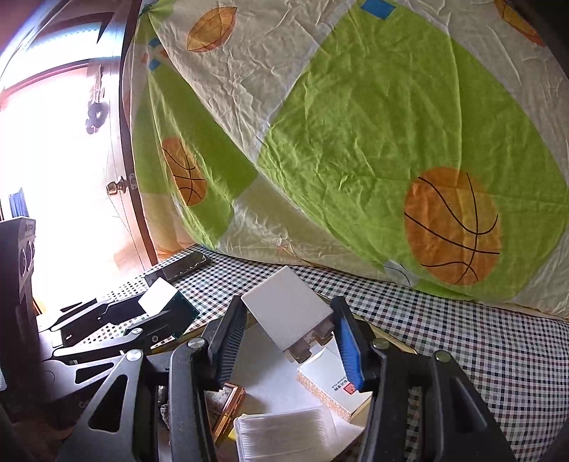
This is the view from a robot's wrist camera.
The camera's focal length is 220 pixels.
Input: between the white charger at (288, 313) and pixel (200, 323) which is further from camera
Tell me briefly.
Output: Pixel (200, 323) lies farther out.
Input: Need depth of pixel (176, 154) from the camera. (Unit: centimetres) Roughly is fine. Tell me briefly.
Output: I'd say 42 cm.
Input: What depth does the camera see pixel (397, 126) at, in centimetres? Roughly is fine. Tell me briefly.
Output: Pixel (397, 126) sits about 21 cm away.
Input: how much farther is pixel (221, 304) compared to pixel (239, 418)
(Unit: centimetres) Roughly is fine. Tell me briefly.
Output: 22 cm farther.
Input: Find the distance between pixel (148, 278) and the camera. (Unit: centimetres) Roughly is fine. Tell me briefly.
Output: Somewhere near 41 cm.
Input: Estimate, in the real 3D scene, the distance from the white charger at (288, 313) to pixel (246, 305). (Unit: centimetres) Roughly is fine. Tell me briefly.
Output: About 2 cm.
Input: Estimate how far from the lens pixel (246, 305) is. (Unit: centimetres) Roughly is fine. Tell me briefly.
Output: 11 cm.
